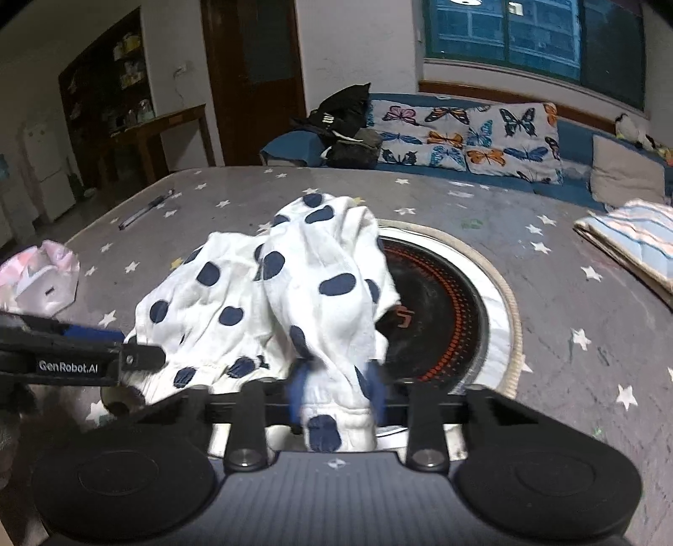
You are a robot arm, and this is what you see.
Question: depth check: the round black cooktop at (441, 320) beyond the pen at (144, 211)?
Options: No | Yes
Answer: No

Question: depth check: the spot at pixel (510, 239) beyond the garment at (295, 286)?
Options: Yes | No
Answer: Yes

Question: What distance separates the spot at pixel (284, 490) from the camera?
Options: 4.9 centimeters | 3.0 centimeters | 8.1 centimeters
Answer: 4.9 centimeters

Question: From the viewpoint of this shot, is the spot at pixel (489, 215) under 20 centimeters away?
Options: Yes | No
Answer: No

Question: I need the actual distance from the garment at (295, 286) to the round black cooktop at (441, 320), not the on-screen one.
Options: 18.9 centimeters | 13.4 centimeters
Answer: 13.4 centimeters

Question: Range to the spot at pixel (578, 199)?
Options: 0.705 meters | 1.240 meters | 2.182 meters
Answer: 1.240 meters

